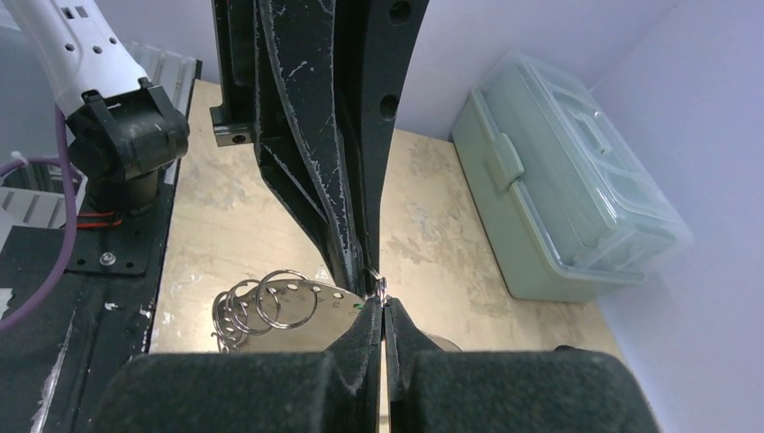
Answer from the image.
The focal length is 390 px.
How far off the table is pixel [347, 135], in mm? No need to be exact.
329 mm
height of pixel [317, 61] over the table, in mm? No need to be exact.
354 mm
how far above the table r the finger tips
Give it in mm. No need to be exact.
302 mm
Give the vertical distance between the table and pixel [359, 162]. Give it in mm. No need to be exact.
325 mm
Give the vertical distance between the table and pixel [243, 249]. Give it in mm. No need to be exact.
0 mm
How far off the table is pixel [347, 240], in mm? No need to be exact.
302 mm
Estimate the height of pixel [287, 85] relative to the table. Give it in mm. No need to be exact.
345 mm
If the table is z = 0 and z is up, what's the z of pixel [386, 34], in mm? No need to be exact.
367 mm
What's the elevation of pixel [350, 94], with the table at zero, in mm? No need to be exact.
343 mm
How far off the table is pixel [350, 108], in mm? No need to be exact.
338 mm
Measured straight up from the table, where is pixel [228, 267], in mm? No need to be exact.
0 mm
